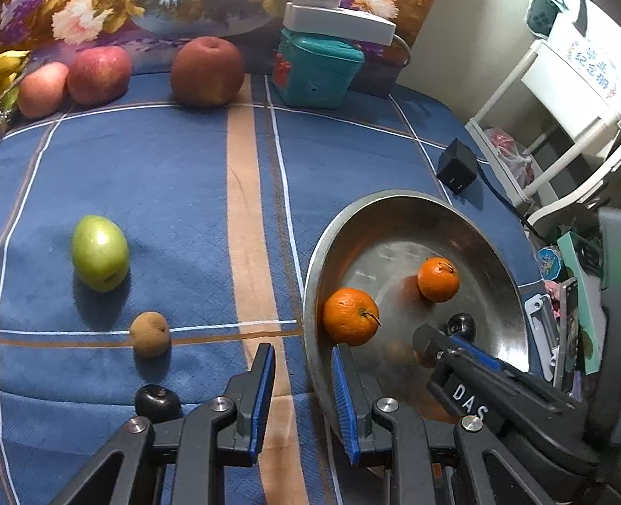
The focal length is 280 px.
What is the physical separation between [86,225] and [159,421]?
12.1cm

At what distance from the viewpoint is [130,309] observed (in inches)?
5.70

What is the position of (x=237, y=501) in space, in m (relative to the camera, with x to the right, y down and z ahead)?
(-0.041, 0.144, 0.112)

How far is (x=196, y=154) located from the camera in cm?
21.1

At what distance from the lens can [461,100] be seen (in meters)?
0.477

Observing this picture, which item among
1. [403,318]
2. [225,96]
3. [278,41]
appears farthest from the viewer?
[278,41]

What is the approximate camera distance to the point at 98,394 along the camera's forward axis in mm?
115

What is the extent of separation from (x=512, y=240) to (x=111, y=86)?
1.735 ft

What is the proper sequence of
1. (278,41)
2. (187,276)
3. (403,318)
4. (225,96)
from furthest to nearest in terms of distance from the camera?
(278,41)
(225,96)
(403,318)
(187,276)

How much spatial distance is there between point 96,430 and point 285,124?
29.9cm

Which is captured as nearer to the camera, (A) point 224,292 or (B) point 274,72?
(A) point 224,292

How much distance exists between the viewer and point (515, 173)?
0.442m

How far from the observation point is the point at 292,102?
0.929ft

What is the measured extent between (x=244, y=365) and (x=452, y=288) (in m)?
0.163

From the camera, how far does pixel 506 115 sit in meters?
0.513

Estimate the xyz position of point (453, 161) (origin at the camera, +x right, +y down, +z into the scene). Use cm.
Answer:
(16.7, -11.0, 28.8)

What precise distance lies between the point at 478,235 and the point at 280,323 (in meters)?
0.208

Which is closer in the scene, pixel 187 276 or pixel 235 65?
pixel 187 276

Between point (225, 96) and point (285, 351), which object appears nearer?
point (285, 351)

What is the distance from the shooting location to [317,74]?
0.832 ft

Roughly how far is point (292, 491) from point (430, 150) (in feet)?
1.314

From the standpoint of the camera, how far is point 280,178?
0.224 m

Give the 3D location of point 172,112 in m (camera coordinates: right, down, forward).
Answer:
(-0.132, -0.140, 0.228)
